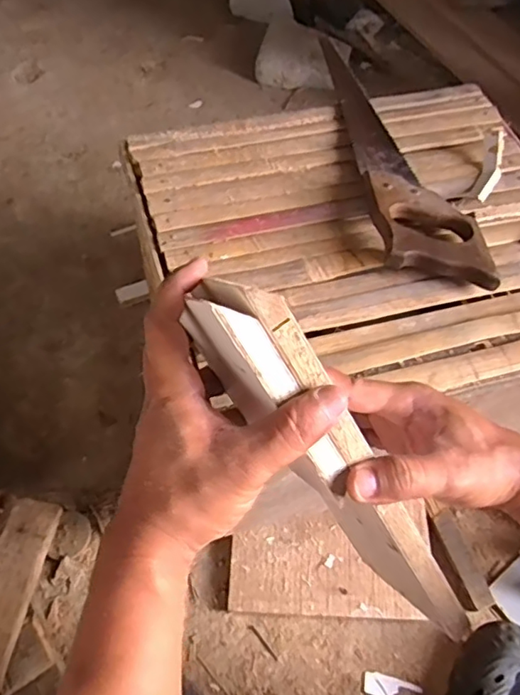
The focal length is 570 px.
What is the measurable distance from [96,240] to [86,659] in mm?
889

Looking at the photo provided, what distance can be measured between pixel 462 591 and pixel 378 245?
1.659ft

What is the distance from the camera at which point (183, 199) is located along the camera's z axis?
1.807 feet

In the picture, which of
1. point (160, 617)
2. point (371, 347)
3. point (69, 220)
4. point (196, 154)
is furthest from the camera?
point (69, 220)

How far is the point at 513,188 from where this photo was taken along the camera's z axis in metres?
0.587

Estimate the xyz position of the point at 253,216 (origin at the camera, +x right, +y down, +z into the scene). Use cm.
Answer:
(-0.6, -12.5, 54.0)

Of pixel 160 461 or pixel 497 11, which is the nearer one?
pixel 160 461

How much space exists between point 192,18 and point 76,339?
0.981 metres

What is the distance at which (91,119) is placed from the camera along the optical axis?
1240mm

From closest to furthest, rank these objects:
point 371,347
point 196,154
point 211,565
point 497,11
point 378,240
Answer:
point 371,347, point 378,240, point 196,154, point 211,565, point 497,11

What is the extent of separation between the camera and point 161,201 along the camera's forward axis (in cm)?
54.7

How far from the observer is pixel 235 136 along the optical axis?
0.600m

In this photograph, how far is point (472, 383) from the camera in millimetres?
459

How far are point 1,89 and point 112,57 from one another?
263 millimetres

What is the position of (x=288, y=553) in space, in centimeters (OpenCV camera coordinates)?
(3.7, 26.8, 74.0)

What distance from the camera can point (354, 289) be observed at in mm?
503

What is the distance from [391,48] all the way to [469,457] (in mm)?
1389

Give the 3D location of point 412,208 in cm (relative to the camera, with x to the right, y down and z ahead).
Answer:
(14.2, -12.9, 52.6)

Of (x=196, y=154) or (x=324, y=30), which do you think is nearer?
(x=196, y=154)

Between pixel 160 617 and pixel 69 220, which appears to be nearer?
pixel 160 617

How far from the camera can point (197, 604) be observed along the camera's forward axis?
2.391 ft

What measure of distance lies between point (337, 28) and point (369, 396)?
1.382 metres

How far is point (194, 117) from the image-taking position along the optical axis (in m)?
1.259
